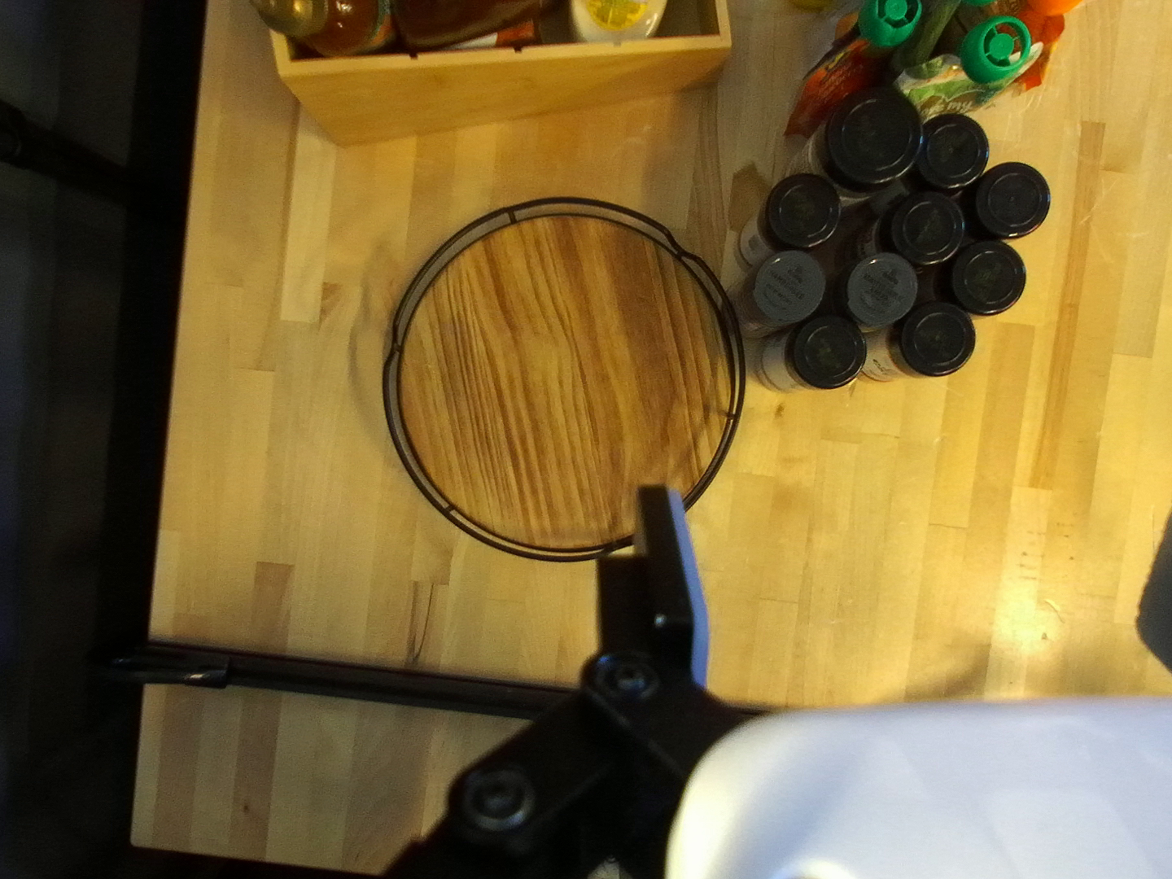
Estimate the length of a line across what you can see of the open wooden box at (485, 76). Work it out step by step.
Actual size ≈ 27.1 cm
Opposite edges: (294, 94), (728, 55)
Size in the image = √((728 - 294)² + (94 - 55)²) = 436 px
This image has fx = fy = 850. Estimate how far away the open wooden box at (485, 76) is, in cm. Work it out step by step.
Distance = focal length × actual size / size in the image = 850 × 27.1 / 436 = 52.8 cm
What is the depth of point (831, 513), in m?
0.613
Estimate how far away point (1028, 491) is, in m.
0.610
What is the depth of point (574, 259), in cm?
58.2
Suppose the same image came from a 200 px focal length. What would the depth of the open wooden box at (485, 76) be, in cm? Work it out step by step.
Distance = focal length × actual size / size in the image = 200 × 27.1 / 436 = 12.4 cm
